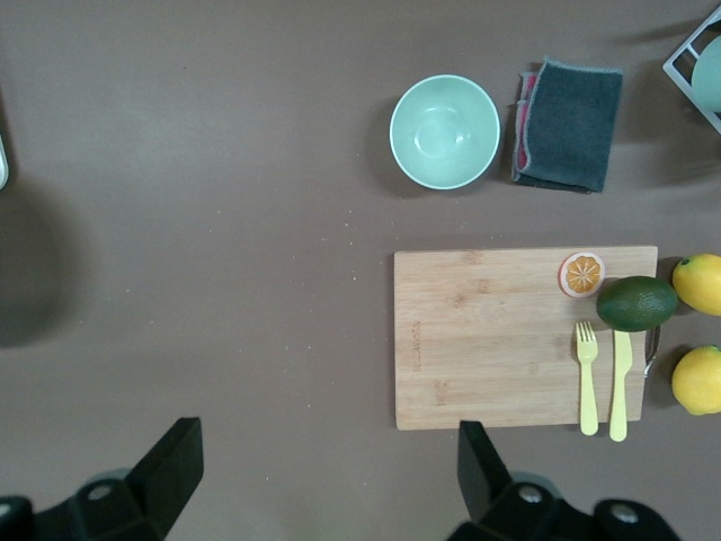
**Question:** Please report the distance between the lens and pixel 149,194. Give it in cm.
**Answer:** 53.1

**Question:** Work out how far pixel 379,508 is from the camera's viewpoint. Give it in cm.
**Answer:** 61.1

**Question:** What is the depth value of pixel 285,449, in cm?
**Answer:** 59.3

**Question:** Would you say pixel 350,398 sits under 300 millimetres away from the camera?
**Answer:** No.

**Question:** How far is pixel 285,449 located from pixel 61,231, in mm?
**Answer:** 401

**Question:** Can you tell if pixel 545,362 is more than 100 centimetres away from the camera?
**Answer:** No.

